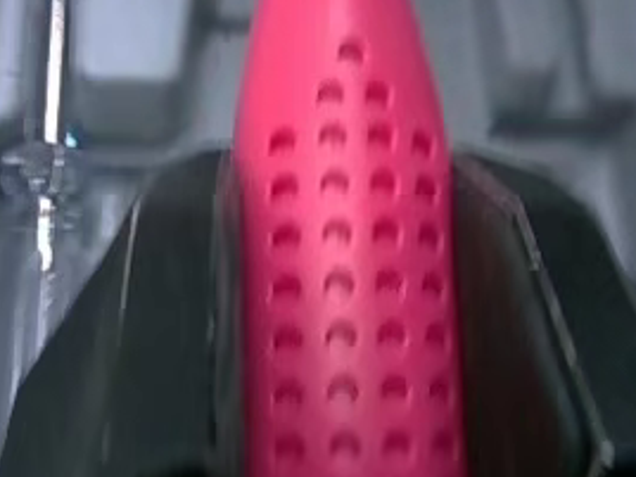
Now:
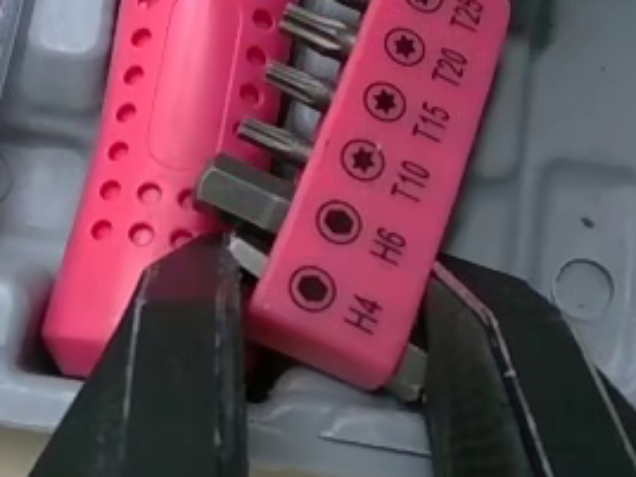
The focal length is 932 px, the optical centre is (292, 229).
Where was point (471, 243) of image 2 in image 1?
out of view
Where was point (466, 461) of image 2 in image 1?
on the gripper
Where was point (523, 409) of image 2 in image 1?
on the gripper
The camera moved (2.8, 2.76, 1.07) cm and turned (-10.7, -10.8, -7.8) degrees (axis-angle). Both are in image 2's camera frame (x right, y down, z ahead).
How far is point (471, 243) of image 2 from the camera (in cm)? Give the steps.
Same point in image 1: out of view, so can't triangulate
Depth by eye ≈ 11.4 cm
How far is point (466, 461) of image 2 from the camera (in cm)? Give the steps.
Same point in image 1: it moves with the camera, so can't triangulate
Depth by eye ≈ 7.9 cm
